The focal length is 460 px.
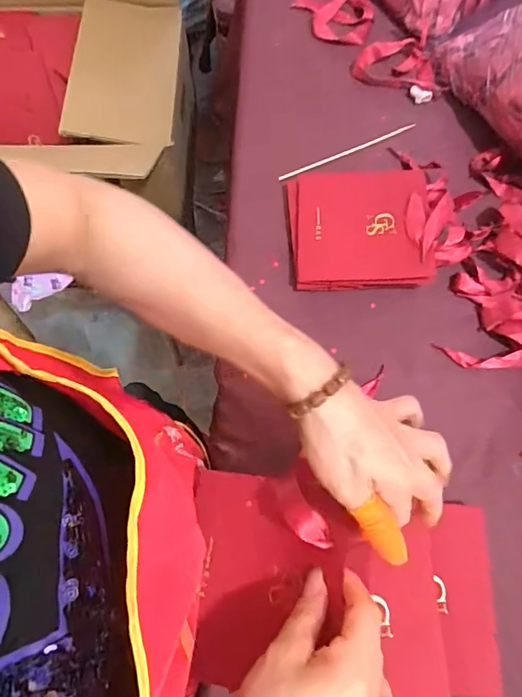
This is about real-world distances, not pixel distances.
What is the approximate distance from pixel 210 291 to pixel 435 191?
34.7 cm

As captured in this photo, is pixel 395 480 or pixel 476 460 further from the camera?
pixel 476 460

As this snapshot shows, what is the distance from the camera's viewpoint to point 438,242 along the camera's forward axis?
1.586ft

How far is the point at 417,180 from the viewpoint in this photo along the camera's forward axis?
0.511 metres

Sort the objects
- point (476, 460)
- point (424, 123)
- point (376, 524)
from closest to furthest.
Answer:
point (376, 524)
point (476, 460)
point (424, 123)

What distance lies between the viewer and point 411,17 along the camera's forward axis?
64.4 centimetres

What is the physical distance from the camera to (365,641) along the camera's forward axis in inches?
9.71

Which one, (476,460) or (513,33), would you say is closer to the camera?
(476,460)

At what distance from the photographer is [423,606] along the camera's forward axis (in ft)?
1.212

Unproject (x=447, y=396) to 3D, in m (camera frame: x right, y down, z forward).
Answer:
(0.184, 0.048, 0.459)

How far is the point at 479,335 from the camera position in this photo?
0.488 m

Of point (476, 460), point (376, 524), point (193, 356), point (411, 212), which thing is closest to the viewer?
point (376, 524)

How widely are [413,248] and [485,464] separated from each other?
22.2 cm

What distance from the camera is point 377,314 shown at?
50.1cm

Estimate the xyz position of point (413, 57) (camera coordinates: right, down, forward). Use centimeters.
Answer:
(20.9, -39.8, 63.5)

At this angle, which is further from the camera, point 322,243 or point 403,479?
point 322,243

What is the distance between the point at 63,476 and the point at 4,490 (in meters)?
0.022

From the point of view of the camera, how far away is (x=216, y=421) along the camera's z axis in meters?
0.455

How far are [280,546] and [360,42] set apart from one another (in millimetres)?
672

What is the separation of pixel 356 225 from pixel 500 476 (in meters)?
0.288

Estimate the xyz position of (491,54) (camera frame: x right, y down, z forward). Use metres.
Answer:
(0.273, -0.348, 0.550)

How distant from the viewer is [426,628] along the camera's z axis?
1.189ft
